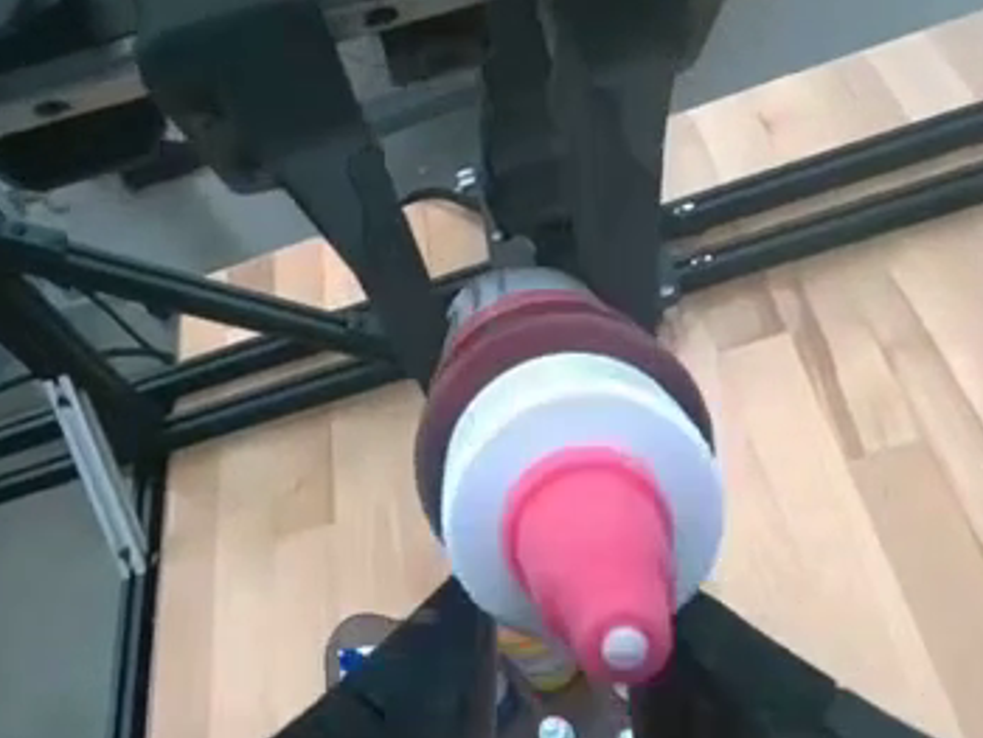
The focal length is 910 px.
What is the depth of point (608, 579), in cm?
7.5
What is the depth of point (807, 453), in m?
0.56
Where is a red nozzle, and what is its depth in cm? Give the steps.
Pixel: (591, 531)
Edges: (512, 565), (672, 565)
Apparent size = 672 − 512 = 160 px
Actual size ≈ 1.4 cm
Distance = focal length × actual size / apparent size = 910 × 1.4 / 160 = 8.0 cm
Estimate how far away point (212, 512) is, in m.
0.69
